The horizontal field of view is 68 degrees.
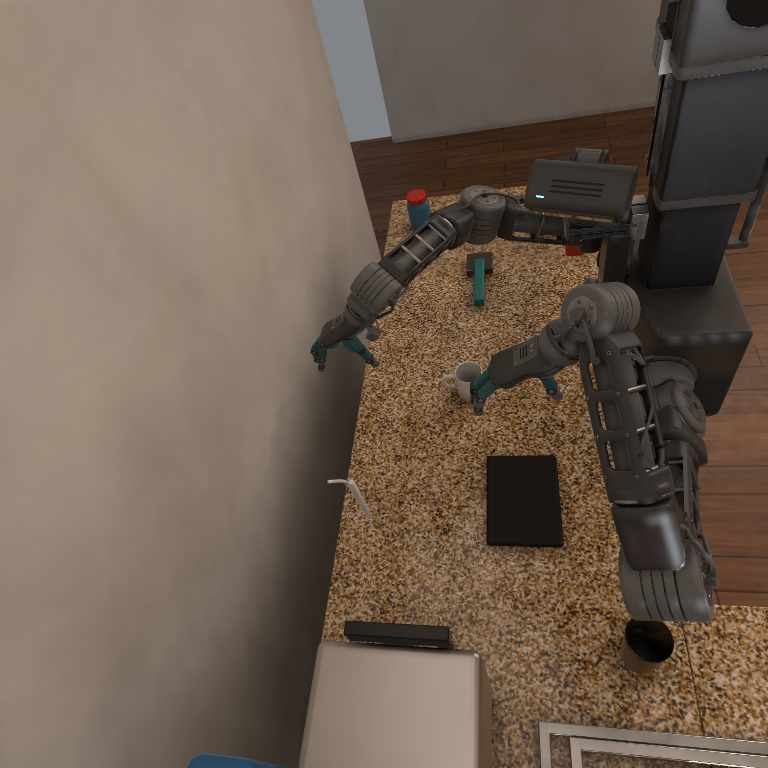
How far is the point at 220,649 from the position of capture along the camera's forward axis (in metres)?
1.265

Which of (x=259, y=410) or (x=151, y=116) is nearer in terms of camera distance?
(x=151, y=116)

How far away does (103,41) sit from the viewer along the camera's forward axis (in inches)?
38.34

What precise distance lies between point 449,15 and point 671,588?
3735 mm

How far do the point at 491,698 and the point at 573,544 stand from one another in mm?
348

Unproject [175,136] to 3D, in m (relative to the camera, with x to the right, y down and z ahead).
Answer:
(-0.432, -0.513, 1.174)

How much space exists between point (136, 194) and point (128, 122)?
0.127 metres

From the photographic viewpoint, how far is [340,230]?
89.80 inches

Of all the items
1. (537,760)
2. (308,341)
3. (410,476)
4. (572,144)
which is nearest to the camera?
(537,760)

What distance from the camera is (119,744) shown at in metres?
0.944

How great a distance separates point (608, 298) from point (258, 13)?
1.463 m

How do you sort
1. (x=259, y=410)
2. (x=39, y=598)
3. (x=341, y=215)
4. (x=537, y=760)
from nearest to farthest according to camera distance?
(x=39, y=598)
(x=537, y=760)
(x=259, y=410)
(x=341, y=215)

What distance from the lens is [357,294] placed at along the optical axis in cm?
102.7

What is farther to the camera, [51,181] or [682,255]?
[682,255]

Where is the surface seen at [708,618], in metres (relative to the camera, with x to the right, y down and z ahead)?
(0.385, 0.278, 0.671)

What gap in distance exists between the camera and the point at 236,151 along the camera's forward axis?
143.5cm

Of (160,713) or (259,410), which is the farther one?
(259,410)

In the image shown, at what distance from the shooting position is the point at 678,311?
94.9cm

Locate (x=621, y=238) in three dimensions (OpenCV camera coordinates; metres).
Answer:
(0.394, -0.242, 0.941)

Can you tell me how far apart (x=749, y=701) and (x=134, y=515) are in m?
1.110

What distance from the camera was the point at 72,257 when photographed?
886 millimetres

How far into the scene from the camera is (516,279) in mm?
1696

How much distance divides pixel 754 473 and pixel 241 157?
2114 millimetres
